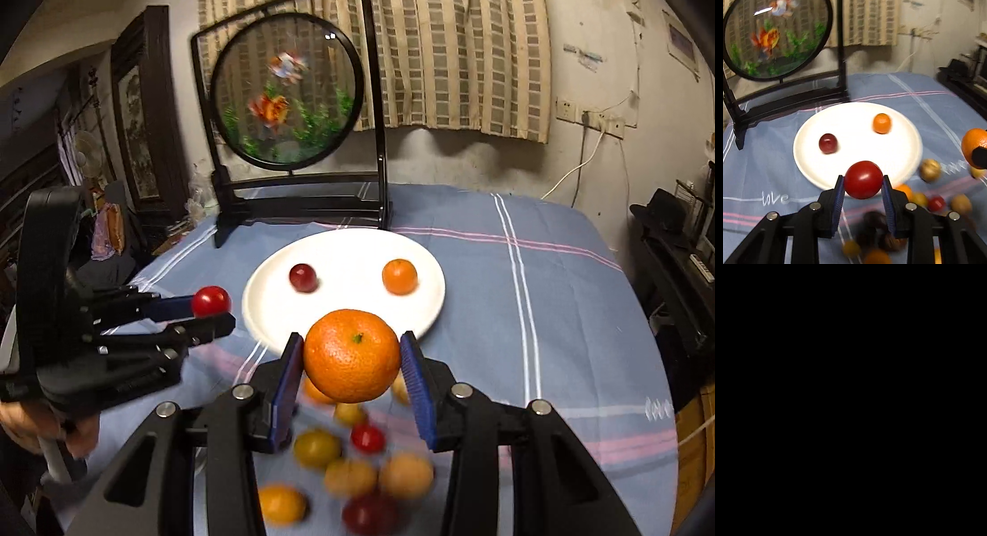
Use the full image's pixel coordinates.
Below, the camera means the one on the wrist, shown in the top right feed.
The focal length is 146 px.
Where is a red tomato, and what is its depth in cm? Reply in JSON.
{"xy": [863, 180], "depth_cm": 10.1}
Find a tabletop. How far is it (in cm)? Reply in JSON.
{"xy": [751, 171], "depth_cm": 24.9}
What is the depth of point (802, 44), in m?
0.280
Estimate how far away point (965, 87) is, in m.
0.910
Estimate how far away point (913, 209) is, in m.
0.074
